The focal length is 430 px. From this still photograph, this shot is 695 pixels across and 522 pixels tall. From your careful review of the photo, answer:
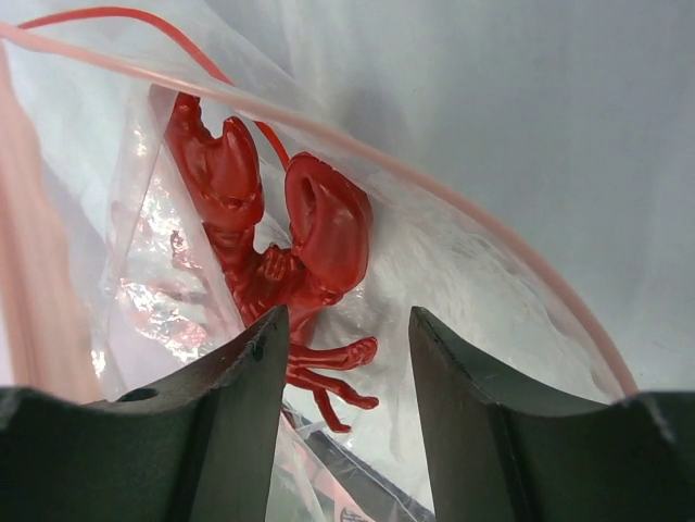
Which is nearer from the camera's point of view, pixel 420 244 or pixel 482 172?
pixel 482 172

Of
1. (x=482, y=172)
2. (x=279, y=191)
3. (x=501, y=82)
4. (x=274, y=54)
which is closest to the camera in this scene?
(x=501, y=82)

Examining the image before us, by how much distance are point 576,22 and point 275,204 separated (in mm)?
138

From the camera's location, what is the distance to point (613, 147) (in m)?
0.103

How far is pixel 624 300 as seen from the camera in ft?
0.411

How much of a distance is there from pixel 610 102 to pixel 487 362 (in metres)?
0.067

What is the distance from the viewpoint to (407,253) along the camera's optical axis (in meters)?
0.181

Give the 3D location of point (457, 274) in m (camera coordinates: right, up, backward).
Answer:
(0.044, -0.005, -0.172)

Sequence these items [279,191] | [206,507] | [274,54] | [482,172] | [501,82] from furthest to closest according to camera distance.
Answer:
[279,191] > [274,54] > [482,172] > [501,82] > [206,507]

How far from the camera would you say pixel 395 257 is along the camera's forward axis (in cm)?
18.4

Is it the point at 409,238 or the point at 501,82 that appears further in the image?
the point at 409,238

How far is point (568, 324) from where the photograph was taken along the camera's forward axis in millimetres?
152

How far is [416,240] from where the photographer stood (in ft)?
0.569

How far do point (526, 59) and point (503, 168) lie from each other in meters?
0.032

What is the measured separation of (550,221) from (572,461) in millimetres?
93

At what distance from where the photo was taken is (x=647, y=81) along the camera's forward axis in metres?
0.090

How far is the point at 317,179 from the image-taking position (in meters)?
0.152

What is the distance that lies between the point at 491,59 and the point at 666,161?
4.9 cm

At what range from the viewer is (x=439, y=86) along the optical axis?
0.409ft

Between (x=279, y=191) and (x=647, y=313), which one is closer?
(x=647, y=313)

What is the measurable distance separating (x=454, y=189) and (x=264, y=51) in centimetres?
9.3

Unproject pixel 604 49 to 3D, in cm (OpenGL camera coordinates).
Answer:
(5.6, 4.7, -9.2)

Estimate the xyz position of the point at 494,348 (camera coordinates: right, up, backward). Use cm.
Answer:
(6.1, -3.7, -17.7)
